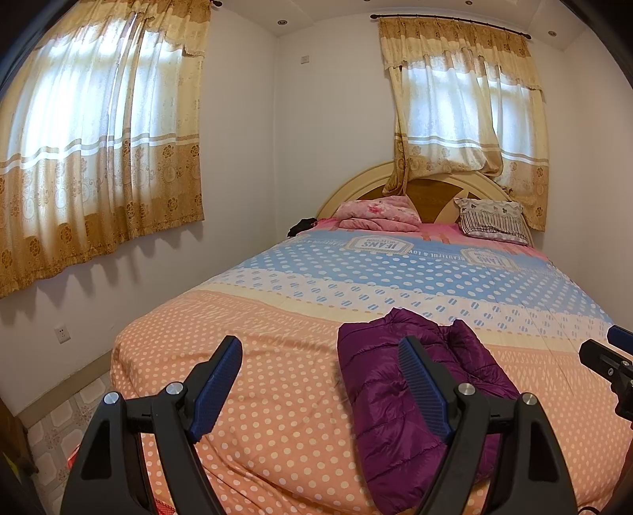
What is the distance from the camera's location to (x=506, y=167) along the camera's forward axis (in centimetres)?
131.5

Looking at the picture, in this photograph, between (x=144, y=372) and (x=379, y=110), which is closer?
(x=144, y=372)

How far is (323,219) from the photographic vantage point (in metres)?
1.962

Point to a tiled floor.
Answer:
[59,427]

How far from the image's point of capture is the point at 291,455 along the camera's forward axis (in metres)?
0.234

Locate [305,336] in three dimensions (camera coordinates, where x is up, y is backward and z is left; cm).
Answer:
(-12.1, -46.8, 2.5)

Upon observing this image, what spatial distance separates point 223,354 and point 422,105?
200.2cm

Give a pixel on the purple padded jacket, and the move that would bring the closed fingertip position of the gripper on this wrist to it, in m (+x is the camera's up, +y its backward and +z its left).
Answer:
[385, 406], offset (-0.115, -0.113, -0.077)

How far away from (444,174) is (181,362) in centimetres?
186.5

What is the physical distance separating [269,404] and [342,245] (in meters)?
0.873

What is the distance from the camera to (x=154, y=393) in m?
0.295

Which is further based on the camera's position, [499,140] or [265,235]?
[265,235]

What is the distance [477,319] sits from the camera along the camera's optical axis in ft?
1.576

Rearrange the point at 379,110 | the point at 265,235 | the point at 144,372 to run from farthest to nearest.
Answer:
the point at 265,235 > the point at 379,110 > the point at 144,372

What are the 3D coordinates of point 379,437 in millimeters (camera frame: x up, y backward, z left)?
(-171, -210, -64)

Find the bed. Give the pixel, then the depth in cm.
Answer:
[253,395], 32.3 cm

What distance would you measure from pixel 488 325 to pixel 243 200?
187.1 centimetres

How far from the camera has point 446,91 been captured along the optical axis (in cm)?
124.4

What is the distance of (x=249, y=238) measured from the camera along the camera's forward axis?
6.597ft

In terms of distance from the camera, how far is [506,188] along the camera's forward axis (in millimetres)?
1370
